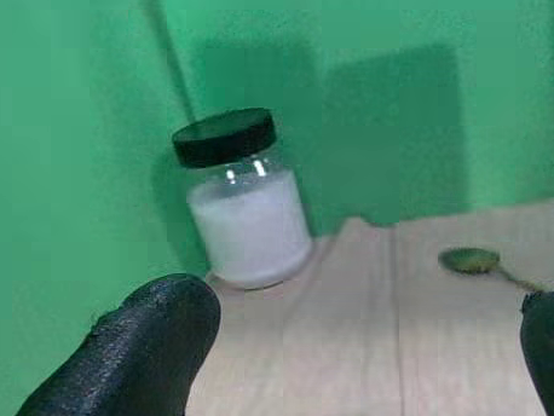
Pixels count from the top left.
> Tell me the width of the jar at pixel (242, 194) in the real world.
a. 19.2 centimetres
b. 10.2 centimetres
b
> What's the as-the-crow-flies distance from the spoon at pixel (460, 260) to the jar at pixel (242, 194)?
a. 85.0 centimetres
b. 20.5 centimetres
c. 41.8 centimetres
b
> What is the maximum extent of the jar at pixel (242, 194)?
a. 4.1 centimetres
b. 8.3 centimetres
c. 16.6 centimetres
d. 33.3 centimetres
c
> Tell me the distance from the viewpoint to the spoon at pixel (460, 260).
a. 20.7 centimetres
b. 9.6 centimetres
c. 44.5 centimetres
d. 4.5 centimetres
c
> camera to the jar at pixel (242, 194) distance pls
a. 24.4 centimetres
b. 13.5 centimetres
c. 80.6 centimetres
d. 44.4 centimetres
d
